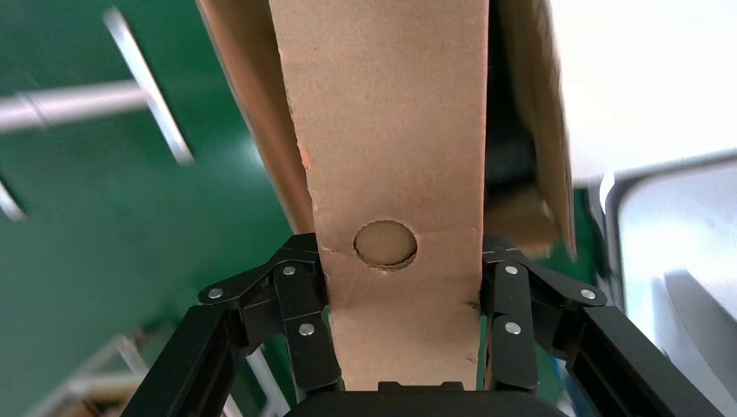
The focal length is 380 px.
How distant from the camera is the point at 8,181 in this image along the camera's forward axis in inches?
62.20

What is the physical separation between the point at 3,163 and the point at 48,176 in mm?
190

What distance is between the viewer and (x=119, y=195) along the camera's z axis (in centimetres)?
150.8

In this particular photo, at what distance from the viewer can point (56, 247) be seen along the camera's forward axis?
5.652 feet

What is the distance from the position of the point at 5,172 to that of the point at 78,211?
1.056 feet

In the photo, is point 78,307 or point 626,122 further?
point 78,307

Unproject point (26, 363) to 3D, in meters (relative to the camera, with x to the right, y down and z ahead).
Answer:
(-1.935, 0.850, 2.119)

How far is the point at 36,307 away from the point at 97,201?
3.132ft

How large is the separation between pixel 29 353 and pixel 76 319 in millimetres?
466

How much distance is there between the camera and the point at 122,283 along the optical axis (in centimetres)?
177.0

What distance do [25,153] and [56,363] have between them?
1.27m

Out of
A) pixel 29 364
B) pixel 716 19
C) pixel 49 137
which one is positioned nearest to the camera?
pixel 716 19

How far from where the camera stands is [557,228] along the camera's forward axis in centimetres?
43.0

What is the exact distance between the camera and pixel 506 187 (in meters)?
0.56

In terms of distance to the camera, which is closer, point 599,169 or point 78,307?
point 599,169

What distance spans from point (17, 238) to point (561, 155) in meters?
2.29

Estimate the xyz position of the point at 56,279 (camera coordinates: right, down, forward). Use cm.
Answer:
(-153.4, 32.5, 183.7)

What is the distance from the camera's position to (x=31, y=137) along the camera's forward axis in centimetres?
144.7

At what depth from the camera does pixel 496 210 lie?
547mm

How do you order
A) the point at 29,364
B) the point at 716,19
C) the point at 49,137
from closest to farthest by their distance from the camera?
the point at 716,19 < the point at 49,137 < the point at 29,364

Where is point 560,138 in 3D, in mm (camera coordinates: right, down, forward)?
(178, -70, 352)

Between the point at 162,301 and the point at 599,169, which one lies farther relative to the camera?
the point at 162,301

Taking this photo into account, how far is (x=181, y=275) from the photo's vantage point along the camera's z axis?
1679 millimetres
